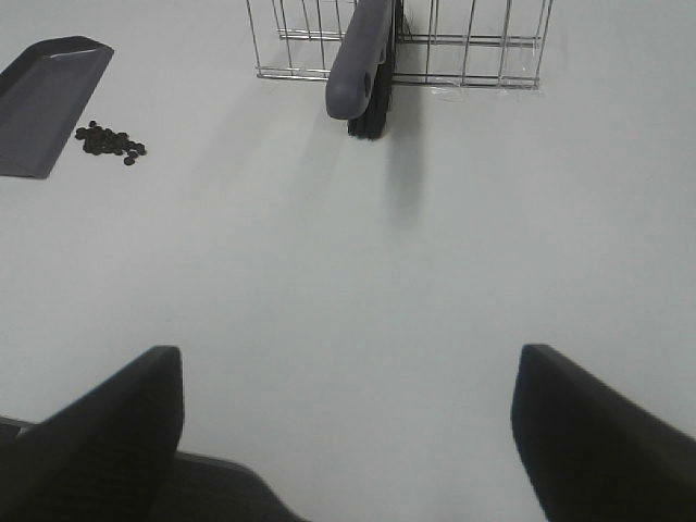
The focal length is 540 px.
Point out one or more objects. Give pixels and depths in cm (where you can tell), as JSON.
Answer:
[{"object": "beans", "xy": [109, 143], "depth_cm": 54.3}, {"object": "brush", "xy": [362, 60], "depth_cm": 36.4}, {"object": "wire rack", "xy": [468, 49]}]

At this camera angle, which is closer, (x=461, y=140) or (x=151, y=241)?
(x=151, y=241)

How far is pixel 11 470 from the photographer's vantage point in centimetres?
7.1

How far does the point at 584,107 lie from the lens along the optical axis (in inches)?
21.14

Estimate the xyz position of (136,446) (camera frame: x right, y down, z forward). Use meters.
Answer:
(-0.037, 0.035, 0.095)

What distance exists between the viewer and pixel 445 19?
2.145 feet

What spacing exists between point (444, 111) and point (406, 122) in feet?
0.136

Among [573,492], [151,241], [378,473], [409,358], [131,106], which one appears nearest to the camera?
[573,492]

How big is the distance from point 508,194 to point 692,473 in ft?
1.361

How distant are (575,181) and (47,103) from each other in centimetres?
54.3

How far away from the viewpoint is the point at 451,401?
0.356m

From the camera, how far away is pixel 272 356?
385mm

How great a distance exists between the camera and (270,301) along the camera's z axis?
41.4 centimetres

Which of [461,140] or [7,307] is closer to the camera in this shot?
[7,307]

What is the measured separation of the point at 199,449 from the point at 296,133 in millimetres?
309

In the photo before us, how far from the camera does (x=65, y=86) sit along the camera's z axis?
2.001 feet

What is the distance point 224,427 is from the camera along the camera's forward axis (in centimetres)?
35.5

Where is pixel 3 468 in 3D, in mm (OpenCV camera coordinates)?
(-45, 30, 72)
